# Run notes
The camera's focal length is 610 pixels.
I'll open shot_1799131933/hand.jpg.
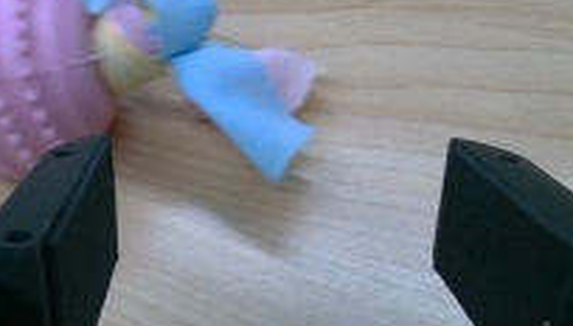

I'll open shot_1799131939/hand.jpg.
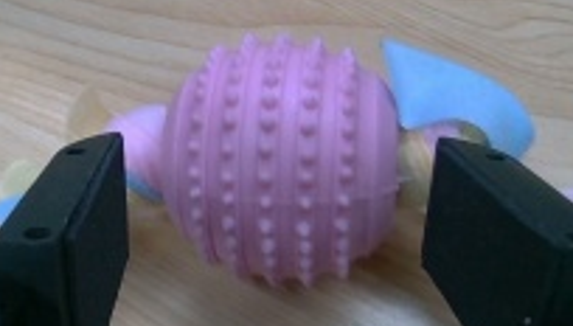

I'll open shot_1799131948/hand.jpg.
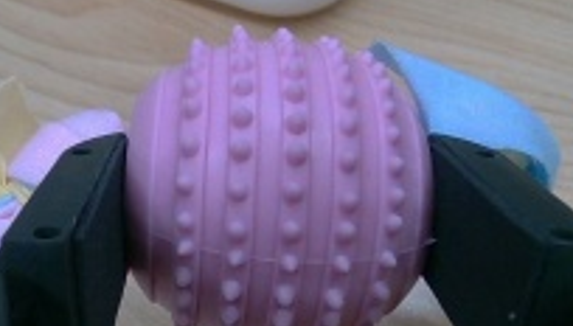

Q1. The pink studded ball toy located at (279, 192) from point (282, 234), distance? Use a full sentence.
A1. The Euclidean distance from the pink studded ball toy located at (279, 192) to point (282, 234) measures 0.6 centimeters.

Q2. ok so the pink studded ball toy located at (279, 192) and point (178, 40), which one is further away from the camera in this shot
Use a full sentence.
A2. Between the pink studded ball toy located at (279, 192) and point (178, 40), the more distant from the lens is point (178, 40).

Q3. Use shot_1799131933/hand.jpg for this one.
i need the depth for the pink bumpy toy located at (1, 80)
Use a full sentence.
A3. The image puts the pink bumpy toy located at (1, 80) at a depth of 12.6 centimeters.

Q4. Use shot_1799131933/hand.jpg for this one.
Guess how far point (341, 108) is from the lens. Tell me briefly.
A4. The z-distance from the camera to point (341, 108) is 17.7 centimeters.

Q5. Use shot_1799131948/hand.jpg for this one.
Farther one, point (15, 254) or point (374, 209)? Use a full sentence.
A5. Measured from the camera, the farther of point (15, 254) and point (374, 209) is point (374, 209).

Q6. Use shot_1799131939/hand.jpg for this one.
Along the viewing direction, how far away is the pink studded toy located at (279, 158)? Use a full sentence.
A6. The pink studded toy located at (279, 158) lies at roughly 9.6 centimeters from the camera.

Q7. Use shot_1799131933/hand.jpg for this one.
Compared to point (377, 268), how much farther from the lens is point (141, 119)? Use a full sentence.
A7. Subtracting the depth of point (377, 268) from that of point (141, 119) gives 2.4 centimeters.

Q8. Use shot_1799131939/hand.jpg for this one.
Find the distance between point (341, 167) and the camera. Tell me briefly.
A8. Point (341, 167) sits 9.7 centimeters from the camera.

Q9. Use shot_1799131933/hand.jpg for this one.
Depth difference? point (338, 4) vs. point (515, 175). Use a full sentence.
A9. The additional distance from the camera to point (338, 4), beyond point (515, 175), is 10.9 centimeters.

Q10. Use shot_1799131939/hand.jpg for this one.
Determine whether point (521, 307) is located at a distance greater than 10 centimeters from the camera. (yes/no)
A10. no

